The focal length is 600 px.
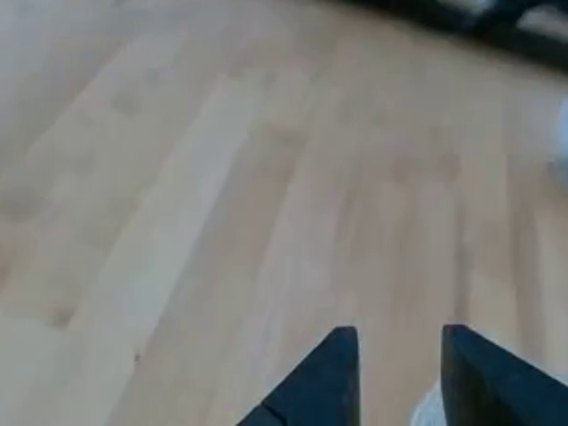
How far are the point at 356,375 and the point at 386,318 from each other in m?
0.319

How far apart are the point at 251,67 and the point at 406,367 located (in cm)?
34.3

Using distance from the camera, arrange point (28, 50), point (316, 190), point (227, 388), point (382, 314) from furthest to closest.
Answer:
point (28, 50) > point (316, 190) > point (382, 314) > point (227, 388)

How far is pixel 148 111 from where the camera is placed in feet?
1.683

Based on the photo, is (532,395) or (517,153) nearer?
(532,395)

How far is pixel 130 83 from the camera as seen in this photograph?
536 mm

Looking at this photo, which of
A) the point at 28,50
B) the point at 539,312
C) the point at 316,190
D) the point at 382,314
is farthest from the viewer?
the point at 28,50

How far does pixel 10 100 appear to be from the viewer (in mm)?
490

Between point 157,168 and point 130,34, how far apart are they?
19.5cm

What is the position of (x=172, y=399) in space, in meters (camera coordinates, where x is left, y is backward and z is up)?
(0.061, -0.331, -0.103)

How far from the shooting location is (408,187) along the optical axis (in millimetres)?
503

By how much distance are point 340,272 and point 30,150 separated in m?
0.242

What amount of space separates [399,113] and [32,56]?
0.333m

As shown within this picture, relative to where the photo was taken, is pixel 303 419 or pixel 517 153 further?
pixel 517 153

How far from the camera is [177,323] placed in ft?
1.207

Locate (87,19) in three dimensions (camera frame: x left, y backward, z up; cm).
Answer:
(18.6, -59.8, 18.4)

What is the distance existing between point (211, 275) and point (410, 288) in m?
0.140

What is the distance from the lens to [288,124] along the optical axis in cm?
53.7

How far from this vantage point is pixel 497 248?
0.468 meters

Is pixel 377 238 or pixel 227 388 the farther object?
pixel 377 238

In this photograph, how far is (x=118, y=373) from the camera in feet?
1.107

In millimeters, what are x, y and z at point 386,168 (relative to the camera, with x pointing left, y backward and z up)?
(-90, -517, 38)

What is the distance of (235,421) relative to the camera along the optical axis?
32.8 cm
